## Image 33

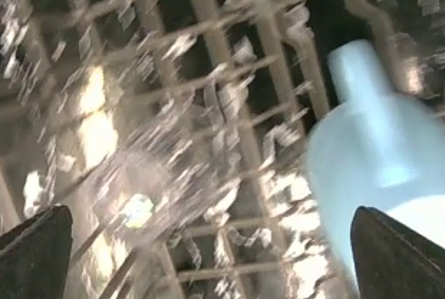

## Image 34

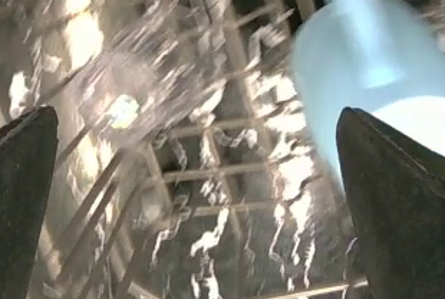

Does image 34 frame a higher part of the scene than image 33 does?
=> no
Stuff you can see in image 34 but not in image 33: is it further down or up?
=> down
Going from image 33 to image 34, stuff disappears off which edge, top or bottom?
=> top
